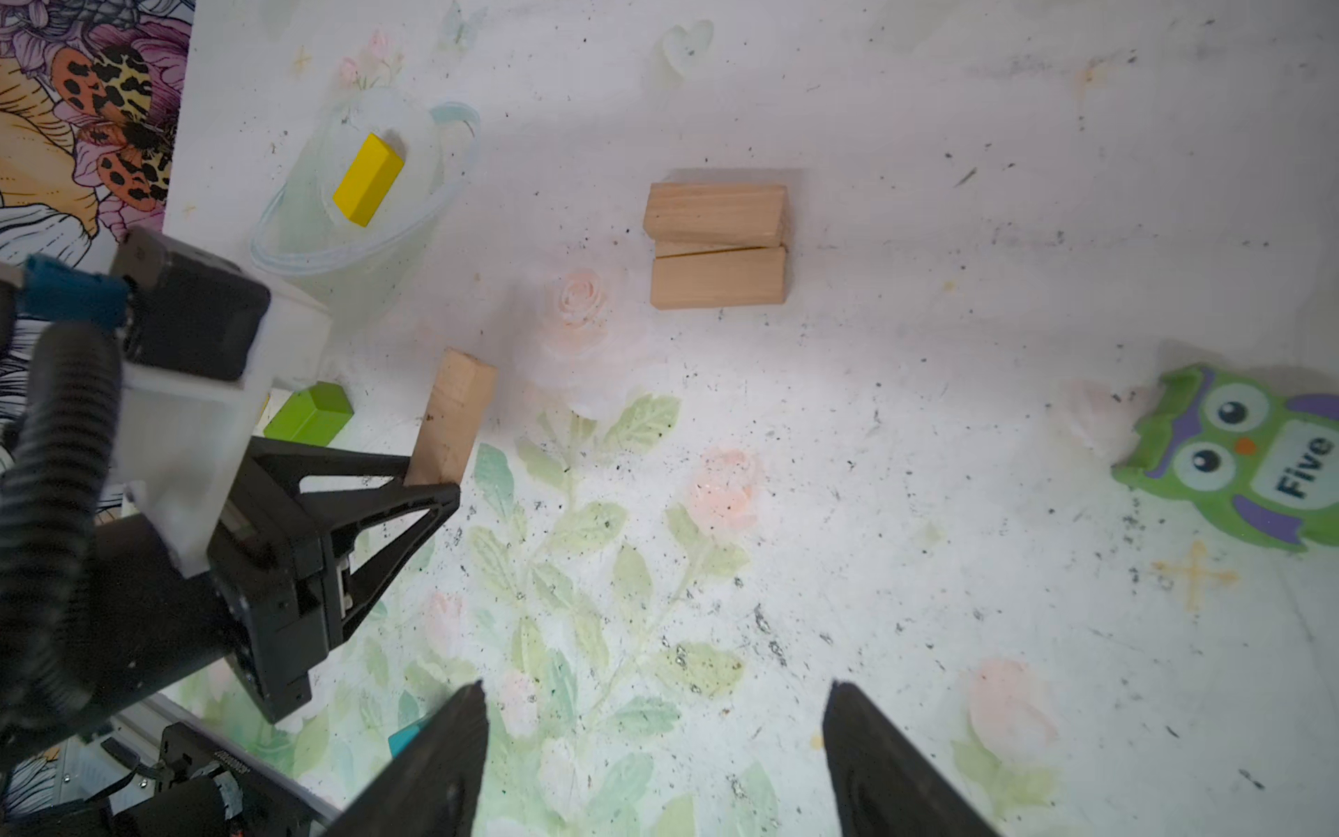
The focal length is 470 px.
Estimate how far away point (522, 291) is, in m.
0.325
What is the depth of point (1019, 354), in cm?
21.8
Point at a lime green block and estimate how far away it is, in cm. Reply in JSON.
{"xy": [314, 413], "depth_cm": 35.4}
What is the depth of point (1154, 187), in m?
0.204
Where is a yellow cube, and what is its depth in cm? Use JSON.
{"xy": [374, 169], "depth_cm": 36.6}
